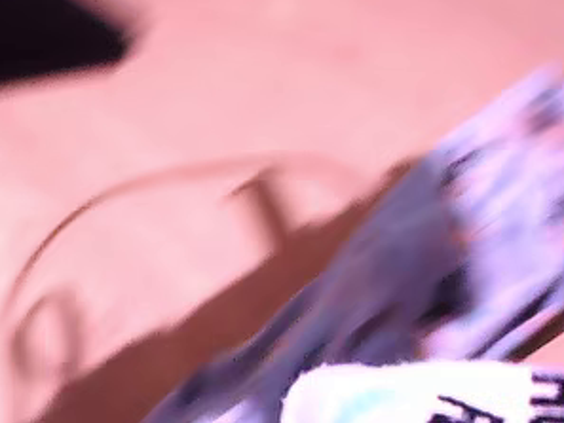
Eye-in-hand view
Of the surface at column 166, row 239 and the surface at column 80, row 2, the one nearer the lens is the surface at column 80, row 2.
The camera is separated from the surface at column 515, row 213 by 11.9 inches.
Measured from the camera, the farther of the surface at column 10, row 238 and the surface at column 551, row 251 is the surface at column 10, row 238.
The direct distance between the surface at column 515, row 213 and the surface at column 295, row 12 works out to 8.4 inches.
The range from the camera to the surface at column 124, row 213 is 16.7 inches.
